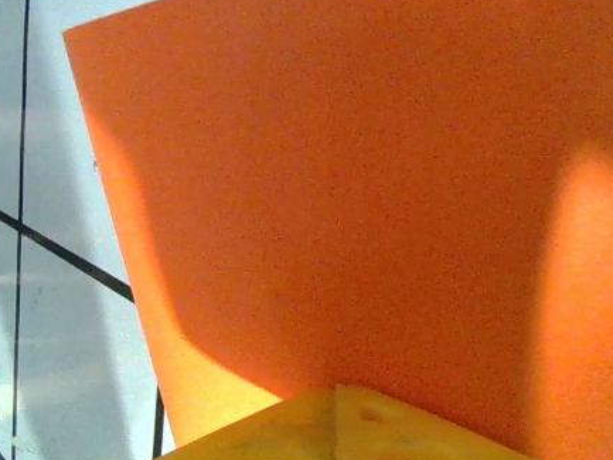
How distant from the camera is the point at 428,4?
72 mm

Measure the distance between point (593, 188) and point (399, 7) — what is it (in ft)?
0.113

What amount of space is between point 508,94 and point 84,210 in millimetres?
135

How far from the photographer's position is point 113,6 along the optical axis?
5.82 inches

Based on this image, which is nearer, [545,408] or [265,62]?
[545,408]

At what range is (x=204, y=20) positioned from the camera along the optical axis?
100 mm

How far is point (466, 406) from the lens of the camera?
0.257 ft

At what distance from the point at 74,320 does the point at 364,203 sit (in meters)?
0.127

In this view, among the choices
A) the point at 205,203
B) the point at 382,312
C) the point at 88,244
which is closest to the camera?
the point at 382,312

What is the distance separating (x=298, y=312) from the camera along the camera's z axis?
9.5 centimetres

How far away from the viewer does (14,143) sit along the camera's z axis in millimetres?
204

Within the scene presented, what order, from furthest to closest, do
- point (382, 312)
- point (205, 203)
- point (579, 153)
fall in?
point (205, 203)
point (382, 312)
point (579, 153)

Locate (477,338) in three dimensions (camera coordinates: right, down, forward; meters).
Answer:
(0.023, 0.015, 0.075)

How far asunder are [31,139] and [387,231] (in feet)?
0.512

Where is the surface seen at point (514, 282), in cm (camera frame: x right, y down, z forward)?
(2.7, 0.7, 7.1)

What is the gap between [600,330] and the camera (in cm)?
6.5

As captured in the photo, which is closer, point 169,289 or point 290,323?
point 290,323

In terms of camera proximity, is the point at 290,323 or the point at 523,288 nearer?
the point at 523,288

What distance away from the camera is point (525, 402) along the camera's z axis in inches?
2.84

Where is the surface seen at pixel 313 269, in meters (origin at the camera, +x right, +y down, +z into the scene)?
(0.001, 0.006, 0.092)

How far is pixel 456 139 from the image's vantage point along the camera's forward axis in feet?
0.237

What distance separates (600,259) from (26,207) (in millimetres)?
191

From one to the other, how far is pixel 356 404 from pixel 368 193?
0.031 m
